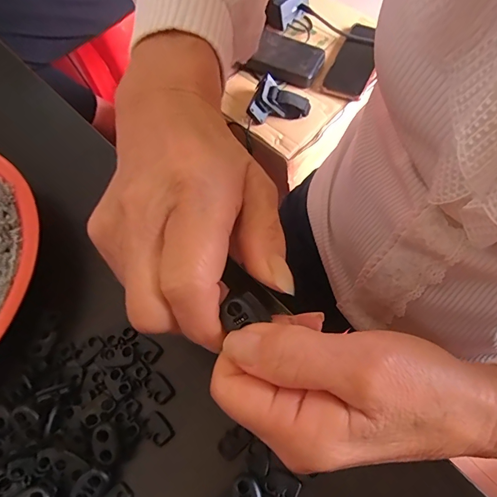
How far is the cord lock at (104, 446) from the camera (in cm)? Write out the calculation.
Endpoints: (105, 422), (105, 465)
Physical size ≈ 2.2 cm
Size in pixels = 465 - 422 = 43 px
Focal length ≈ 370 px
Distance = focal length * physical size / size in pixels = 370 * 2.2 / 43 = 18.9 cm
